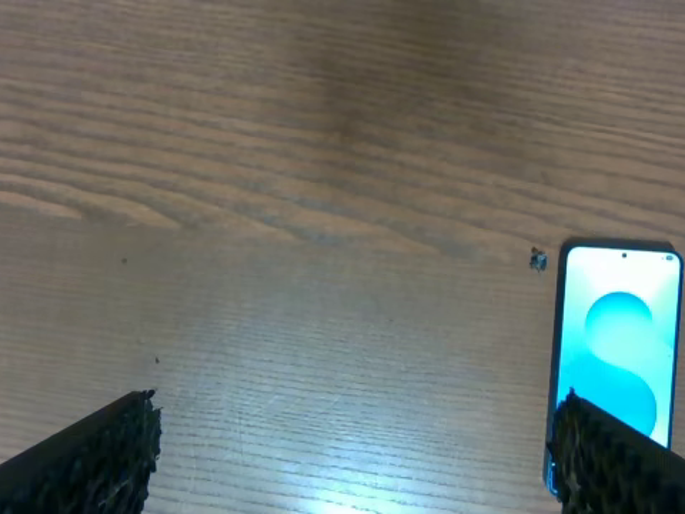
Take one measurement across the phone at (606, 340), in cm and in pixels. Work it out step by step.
Actual span ≈ 7.6 cm
Endpoints: (554, 337), (676, 346)
Span in the image = √((676 - 554)² + (346 - 337)²) = 122 px
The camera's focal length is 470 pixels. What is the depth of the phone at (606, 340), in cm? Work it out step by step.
Distance from the camera = focal length · actual span / span in the image = 470 · 7.6 / 122 = 29.3 cm
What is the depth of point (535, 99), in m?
0.291
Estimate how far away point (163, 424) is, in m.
0.285
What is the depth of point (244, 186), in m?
0.286
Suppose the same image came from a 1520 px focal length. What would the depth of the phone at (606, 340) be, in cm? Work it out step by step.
Distance from the camera = focal length · actual span / span in the image = 1520 · 7.6 / 122 = 94.7 cm
